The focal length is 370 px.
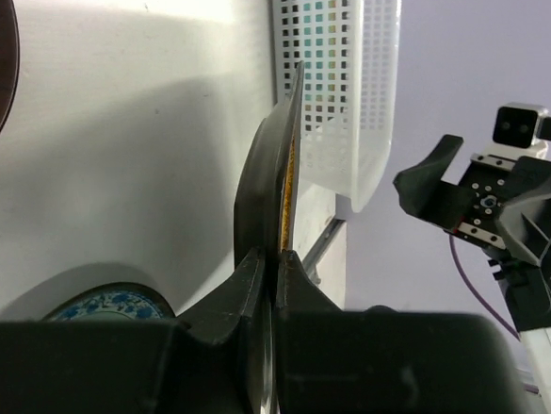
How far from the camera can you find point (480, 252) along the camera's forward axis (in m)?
0.691

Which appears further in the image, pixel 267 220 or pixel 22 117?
pixel 22 117

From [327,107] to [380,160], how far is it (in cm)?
21.6

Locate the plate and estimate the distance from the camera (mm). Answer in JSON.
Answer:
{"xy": [267, 165], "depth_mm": 127}

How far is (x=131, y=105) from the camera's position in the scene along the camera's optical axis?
0.753 ft

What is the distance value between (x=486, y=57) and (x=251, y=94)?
0.444m

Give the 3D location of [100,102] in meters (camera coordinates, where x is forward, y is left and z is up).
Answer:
(0.209, 0.098, 0.058)

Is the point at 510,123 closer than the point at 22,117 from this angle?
No

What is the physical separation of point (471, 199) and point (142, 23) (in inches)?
13.02

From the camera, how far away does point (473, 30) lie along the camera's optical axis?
580 mm

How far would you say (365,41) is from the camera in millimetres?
543

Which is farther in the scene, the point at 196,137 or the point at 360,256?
the point at 360,256

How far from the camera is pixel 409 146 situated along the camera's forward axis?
26.83 inches

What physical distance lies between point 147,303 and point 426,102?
587 mm

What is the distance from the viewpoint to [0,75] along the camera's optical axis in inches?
5.91

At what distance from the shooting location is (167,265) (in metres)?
0.277

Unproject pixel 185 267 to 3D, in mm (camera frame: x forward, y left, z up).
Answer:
(298, 73, -49)

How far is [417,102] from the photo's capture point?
2.128 ft
